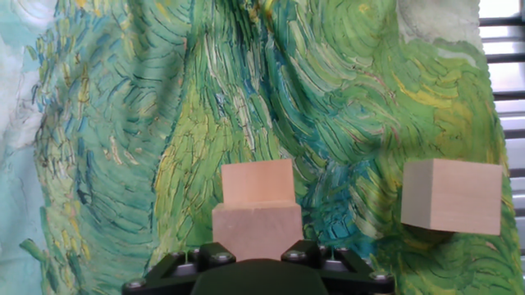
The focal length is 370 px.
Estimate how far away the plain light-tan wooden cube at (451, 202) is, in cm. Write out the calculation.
Real size ≈ 5.8 cm
Edge pixels: (449, 231), (454, 161)
Size in pixels = √((454 - 449)² + (231 - 161)²) = 70 px
Depth = focal length · real size / size in pixels = 370 · 5.8 / 70 = 30.7 cm
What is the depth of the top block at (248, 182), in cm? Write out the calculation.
Real size ≈ 5.6 cm
Edge pixels: (222, 184), (292, 180)
Size in pixels = √((292 - 222)² + (184 - 180)²) = 70 px
Depth = focal length · real size / size in pixels = 370 · 5.6 / 70 = 29.6 cm
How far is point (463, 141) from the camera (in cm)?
36.3
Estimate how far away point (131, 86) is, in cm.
35.2
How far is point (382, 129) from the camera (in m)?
0.35
